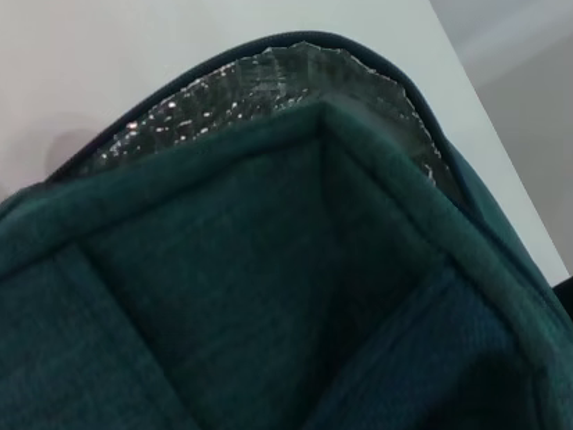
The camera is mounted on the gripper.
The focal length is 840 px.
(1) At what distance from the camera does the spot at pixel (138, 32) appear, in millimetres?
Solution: ~430 mm
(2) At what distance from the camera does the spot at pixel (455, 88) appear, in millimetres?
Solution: ~792 mm
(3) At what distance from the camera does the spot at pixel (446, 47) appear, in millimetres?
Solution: ~821 mm
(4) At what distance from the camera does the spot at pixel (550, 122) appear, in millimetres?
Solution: ~1535 mm
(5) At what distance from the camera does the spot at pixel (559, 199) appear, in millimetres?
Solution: ~1552 mm
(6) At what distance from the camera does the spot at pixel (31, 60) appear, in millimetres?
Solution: ~362 mm
